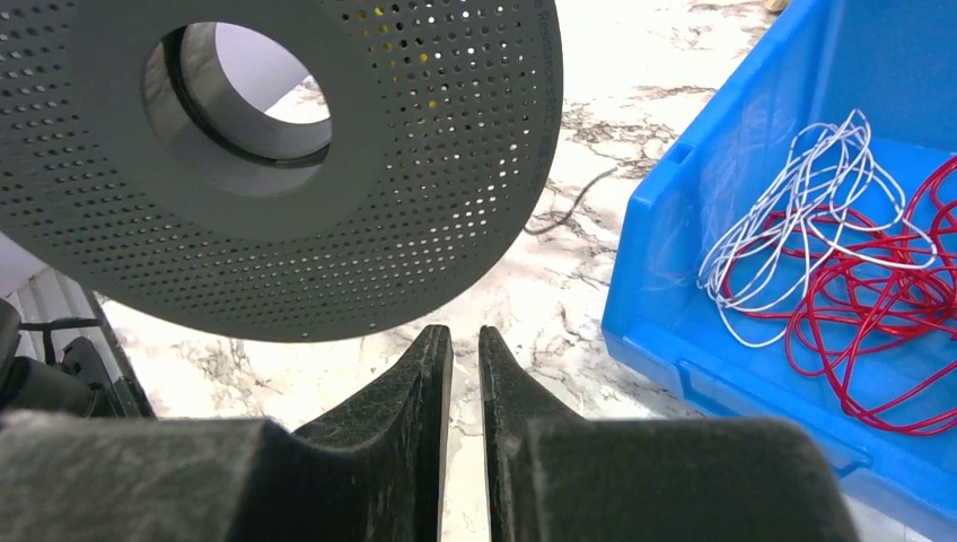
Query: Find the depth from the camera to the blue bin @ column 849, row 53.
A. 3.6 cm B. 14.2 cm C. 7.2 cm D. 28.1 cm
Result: D.
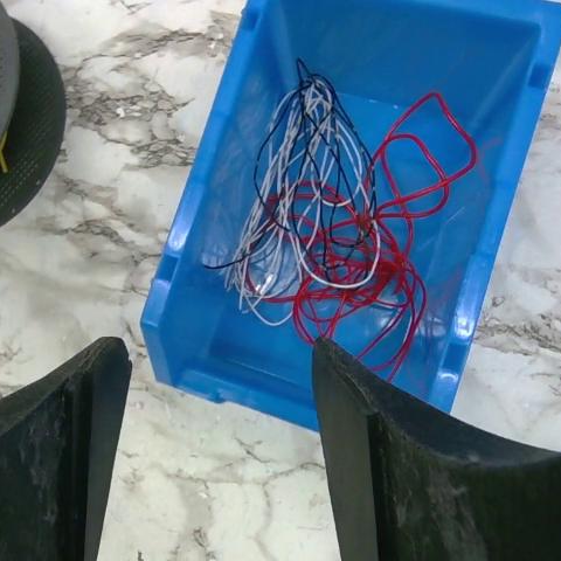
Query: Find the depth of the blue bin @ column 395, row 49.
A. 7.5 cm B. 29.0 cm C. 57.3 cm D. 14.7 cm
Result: B.
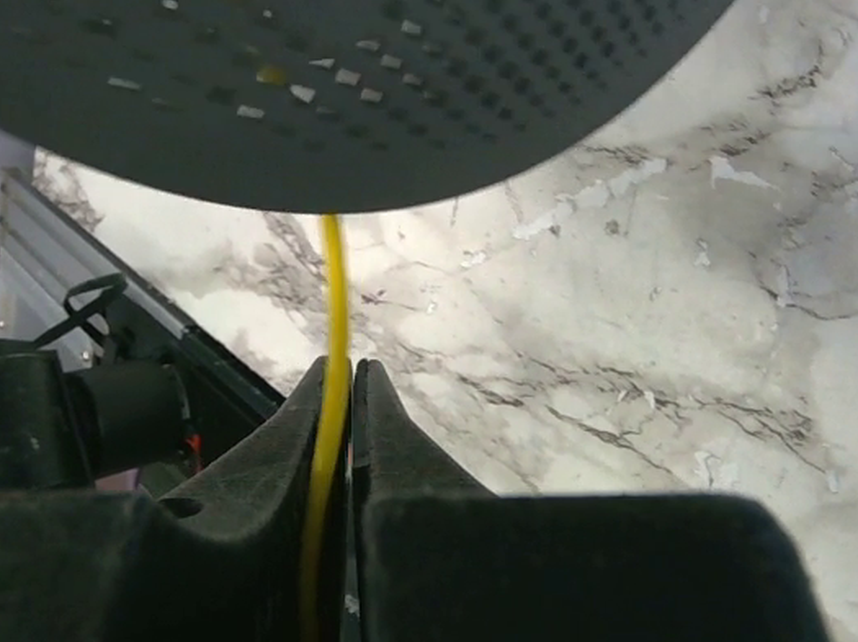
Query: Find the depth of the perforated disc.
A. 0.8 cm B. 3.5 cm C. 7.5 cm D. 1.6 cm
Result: C.
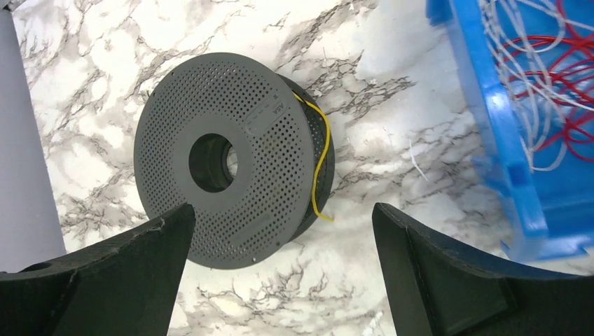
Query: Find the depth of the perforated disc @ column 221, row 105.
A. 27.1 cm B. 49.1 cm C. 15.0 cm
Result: A.
